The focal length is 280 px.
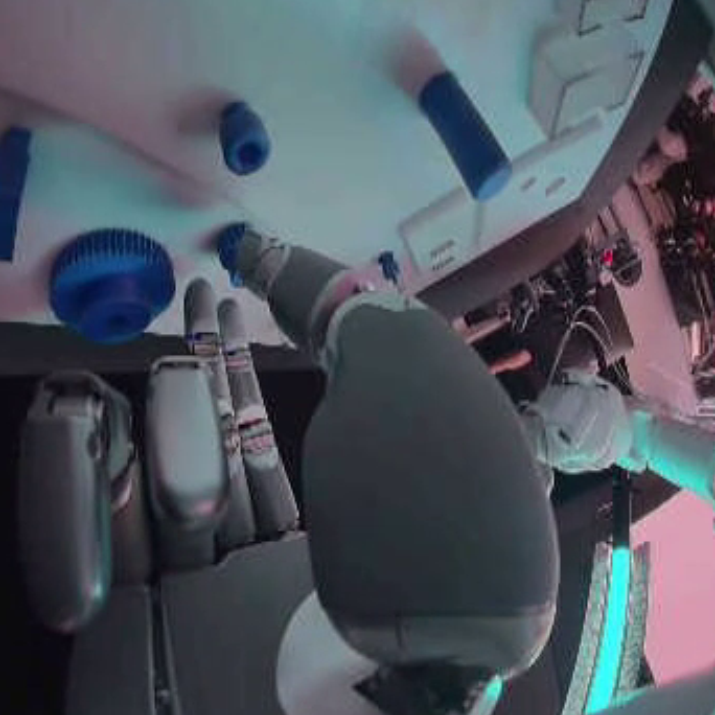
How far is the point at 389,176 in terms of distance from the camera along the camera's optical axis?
13.2cm

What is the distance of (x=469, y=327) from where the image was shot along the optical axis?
167.8 cm

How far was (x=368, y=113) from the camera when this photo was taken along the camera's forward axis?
0.090 metres

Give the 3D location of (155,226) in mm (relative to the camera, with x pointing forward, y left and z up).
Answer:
(93, 82, 46)

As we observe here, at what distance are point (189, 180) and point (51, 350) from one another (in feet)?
0.493

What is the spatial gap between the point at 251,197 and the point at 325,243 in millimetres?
70

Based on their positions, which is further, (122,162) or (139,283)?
(139,283)

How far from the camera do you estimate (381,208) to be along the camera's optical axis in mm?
159

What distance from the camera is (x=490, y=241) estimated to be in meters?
0.289

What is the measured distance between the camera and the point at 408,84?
83mm

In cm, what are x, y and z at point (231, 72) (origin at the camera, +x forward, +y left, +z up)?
(5.5, 3.0, 6.1)

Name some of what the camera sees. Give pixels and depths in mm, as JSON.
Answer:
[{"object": "blue gear", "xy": [111, 283], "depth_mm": 87}]

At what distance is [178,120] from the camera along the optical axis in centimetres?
5.7

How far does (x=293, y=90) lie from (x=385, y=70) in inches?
1.21

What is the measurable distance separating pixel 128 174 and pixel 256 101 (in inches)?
1.86

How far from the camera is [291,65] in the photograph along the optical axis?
6.2cm

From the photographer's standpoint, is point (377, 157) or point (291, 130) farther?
point (377, 157)

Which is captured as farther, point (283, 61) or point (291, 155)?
point (291, 155)
